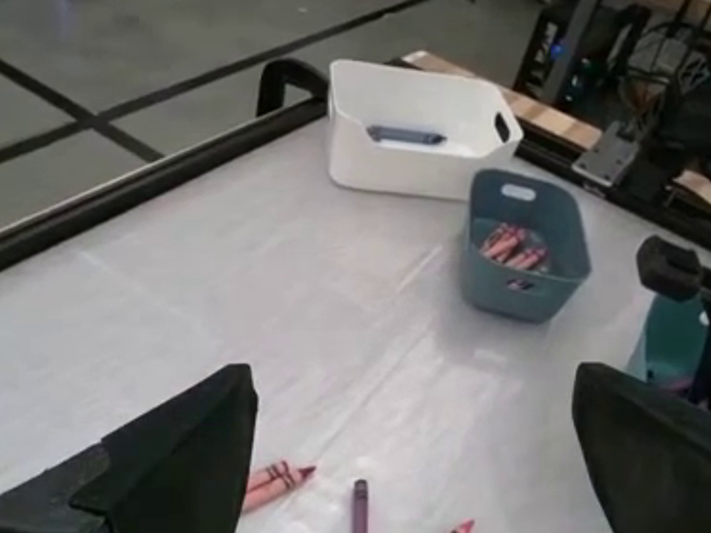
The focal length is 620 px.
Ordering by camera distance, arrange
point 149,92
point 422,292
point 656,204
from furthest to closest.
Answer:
point 149,92
point 656,204
point 422,292

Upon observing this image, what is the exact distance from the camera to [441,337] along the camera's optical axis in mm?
516

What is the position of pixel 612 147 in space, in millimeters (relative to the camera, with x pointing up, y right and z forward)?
(149, 322, 774)

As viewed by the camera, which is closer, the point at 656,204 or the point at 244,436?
the point at 244,436

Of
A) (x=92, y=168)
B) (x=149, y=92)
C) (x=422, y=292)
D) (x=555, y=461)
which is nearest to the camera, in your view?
(x=555, y=461)

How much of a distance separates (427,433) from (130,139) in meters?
1.678

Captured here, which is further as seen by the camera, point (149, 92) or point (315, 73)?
point (149, 92)

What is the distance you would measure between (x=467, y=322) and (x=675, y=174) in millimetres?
343

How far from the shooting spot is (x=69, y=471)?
0.068m

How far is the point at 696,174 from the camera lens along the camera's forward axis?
2.624 feet

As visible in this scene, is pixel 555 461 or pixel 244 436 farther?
pixel 555 461

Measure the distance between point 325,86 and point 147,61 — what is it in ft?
5.909

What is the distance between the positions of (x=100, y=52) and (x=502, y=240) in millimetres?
2135

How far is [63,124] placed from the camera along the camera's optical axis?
1.903 metres

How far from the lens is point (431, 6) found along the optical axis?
10.590 feet

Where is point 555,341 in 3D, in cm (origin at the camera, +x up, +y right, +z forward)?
(-6.7, 17.7, 54.3)

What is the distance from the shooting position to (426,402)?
1.508ft

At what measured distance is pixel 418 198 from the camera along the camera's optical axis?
0.672 meters

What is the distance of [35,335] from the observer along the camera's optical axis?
43.5 cm

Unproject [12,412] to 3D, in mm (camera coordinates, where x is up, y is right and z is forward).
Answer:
(-92, -217, 385)

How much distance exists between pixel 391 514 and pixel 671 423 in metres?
0.334

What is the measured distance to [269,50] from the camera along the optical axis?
101.63 inches

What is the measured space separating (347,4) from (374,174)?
2724 mm
